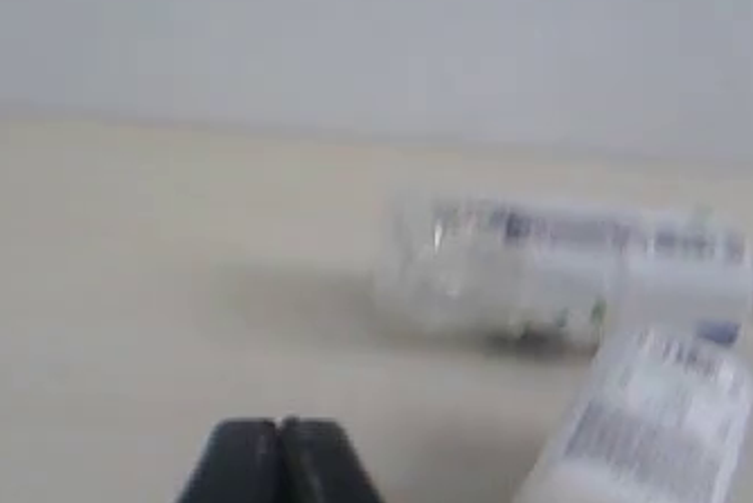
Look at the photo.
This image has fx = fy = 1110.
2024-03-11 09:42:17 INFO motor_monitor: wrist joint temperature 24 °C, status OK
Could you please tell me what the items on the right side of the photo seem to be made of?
Plastic, by the look of it

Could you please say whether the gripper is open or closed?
Closed, or very nearly

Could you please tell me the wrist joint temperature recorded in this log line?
24 °C

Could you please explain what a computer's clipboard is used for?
It temporarily holds copied or cut content so that it can be pasted elsewhere.

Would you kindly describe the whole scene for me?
This is a blurry close view of a pale beige surface with a light grey area behind it. Two whitish, partly see-through items with printed markings lie on the right, one in front of the other. The dark tips of a gripper show at the bottom edge.

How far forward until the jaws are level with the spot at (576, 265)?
362 millimeters

